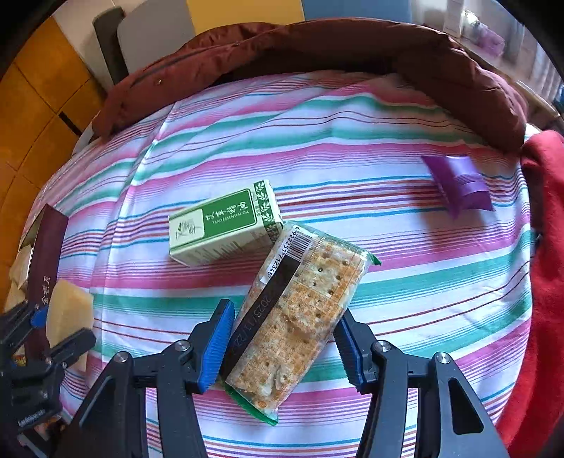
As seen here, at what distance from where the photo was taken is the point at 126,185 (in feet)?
0.637

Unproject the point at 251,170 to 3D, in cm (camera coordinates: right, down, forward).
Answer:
(-2.4, -5.9, 16.6)

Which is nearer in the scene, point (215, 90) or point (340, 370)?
point (340, 370)

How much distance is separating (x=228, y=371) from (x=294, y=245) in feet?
0.247

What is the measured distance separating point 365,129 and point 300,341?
17.9 centimetres

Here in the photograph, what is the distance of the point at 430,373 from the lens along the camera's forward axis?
58mm

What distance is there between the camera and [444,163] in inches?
4.51

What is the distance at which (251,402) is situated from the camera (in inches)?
3.43

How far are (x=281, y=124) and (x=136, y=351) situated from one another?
0.233 m

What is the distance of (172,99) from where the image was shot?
0.237m

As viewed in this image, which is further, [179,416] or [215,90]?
[215,90]

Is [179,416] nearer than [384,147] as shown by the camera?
Yes

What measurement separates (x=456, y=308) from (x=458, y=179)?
0.285 feet

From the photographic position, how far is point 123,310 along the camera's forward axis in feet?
0.460

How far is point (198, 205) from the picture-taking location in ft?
0.416

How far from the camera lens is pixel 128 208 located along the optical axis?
7.08 inches

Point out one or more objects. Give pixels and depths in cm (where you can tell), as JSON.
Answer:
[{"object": "cracker packet", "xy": [300, 314], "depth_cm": 9.7}, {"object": "purple packet", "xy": [458, 183], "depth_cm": 10.7}, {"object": "red cloth", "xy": [543, 282]}, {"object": "sponge", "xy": [67, 314]}]

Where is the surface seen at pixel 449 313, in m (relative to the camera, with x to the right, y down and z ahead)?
(0.109, 0.045, 0.103)
